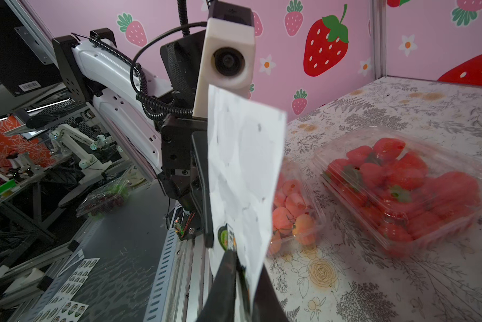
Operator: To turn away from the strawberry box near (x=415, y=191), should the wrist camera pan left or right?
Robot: left
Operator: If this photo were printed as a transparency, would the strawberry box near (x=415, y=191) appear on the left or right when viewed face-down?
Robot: left
